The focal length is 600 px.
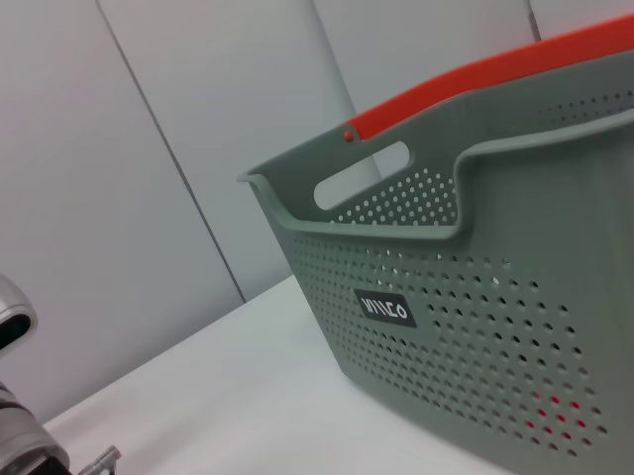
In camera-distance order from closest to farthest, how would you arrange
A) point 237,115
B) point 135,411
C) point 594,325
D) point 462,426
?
1. point 594,325
2. point 462,426
3. point 135,411
4. point 237,115

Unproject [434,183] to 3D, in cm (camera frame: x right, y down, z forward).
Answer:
(10.8, -5.4, 58.5)

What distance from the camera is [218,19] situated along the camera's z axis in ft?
2.659

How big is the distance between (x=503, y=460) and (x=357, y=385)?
0.585 feet

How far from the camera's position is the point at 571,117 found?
49.5 centimetres

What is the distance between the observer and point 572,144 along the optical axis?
0.668ft

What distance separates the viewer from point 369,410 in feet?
1.530

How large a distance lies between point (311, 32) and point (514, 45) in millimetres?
389

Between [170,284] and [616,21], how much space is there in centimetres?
61.1

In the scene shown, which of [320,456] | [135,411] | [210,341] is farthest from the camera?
[210,341]

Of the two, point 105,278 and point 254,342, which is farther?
point 105,278

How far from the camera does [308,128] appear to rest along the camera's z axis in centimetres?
88.5

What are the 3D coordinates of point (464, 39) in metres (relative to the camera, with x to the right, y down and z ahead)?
(0.141, -0.201, 0.606)

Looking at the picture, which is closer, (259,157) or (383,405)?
(383,405)

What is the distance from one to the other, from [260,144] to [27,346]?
399 mm

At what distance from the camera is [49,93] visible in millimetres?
731

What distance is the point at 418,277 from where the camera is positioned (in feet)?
1.042

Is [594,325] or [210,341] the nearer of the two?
[594,325]

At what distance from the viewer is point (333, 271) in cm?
40.7

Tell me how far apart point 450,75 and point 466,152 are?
358 millimetres

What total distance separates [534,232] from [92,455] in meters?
0.513

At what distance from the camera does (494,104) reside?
54.8 centimetres

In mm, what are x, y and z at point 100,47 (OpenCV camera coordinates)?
(-276, -238, 752)
